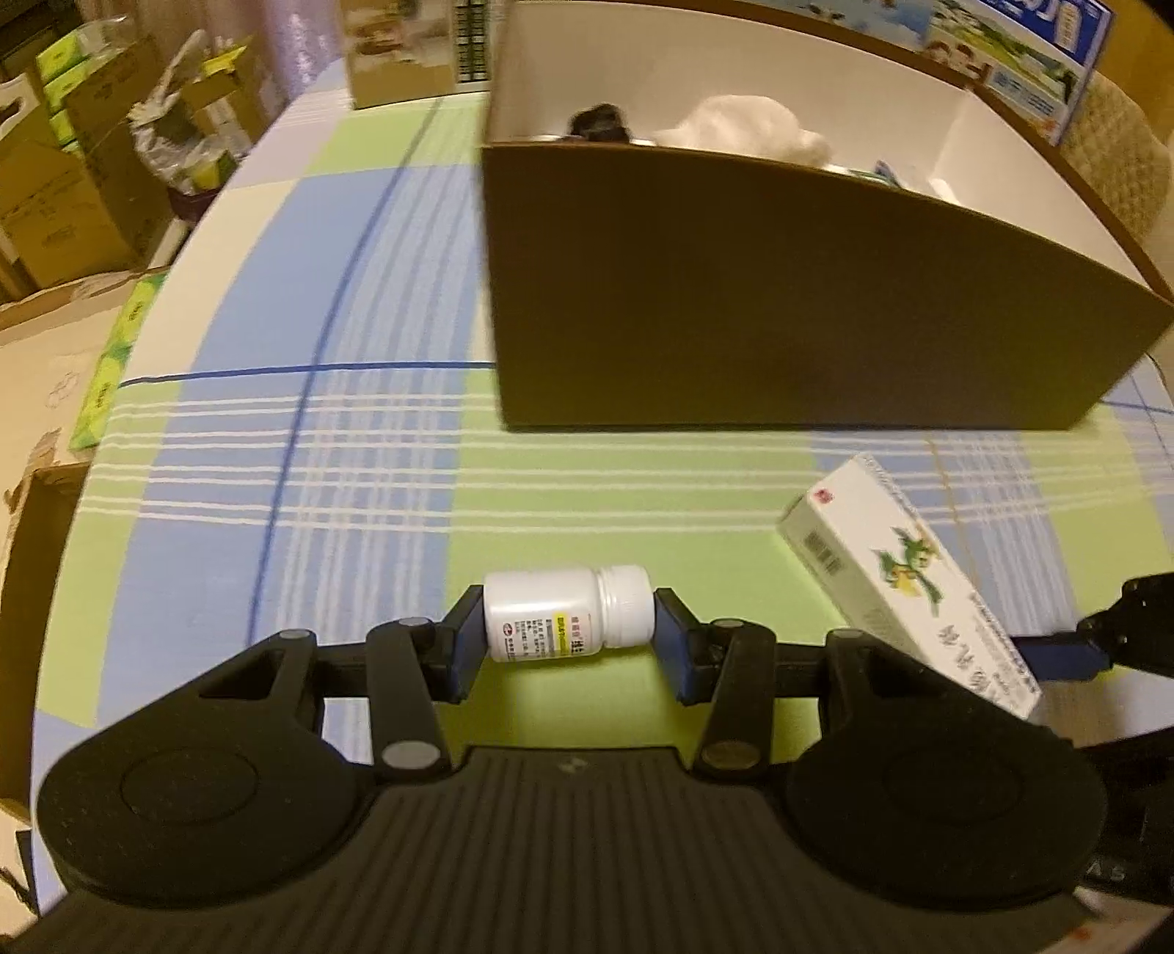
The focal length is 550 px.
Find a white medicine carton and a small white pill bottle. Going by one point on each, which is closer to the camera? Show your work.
White medicine carton: at (853, 528), depth ≈ 17.2 cm
Small white pill bottle: at (577, 610), depth ≈ 14.1 cm
Compare the depths: 14.1 < 17.2
Closer to the camera: small white pill bottle
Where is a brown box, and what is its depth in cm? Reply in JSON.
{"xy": [662, 286], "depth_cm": 15.1}
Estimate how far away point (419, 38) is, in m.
0.32
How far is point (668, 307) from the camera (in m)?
0.16
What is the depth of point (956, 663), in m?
0.14
